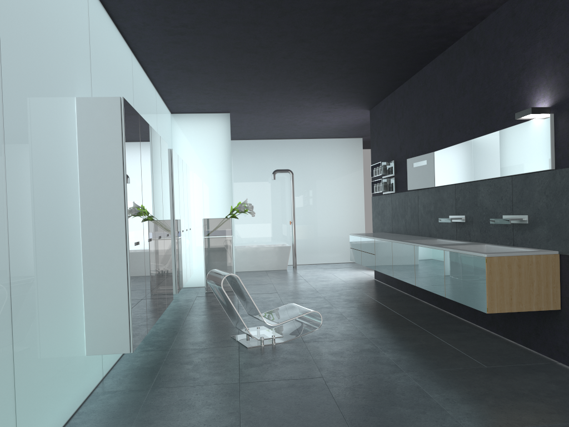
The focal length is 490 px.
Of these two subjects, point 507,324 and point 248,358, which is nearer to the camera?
point 248,358

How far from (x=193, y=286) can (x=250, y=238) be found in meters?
4.15

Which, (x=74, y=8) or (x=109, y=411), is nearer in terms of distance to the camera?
(x=109, y=411)

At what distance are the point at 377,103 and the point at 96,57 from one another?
6668 millimetres

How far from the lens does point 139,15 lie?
5.49 metres

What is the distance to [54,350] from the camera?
3535 mm

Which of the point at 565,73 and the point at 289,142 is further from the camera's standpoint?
the point at 289,142

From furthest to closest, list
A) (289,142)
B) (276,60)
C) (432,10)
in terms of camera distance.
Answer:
(289,142), (276,60), (432,10)

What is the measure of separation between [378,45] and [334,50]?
1.96ft

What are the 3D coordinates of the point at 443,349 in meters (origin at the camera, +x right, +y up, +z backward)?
(1.71, -1.36, -5.32)

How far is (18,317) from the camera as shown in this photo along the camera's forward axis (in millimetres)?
2969

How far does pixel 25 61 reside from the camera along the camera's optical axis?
320cm

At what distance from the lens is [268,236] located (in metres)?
14.7

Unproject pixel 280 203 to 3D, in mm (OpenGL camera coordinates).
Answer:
(-125, 612, -14729)

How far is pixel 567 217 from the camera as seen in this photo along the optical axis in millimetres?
4540

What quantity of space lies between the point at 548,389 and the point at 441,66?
4.80 m

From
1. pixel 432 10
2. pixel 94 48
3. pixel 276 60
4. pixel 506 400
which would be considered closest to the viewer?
pixel 506 400

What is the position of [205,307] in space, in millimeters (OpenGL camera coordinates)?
(-1331, -1403, -8341)

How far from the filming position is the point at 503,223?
5.28 meters

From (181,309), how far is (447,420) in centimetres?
542

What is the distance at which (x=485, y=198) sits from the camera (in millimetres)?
6002

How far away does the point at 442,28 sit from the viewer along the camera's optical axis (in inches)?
244

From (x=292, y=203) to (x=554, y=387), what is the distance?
10278mm
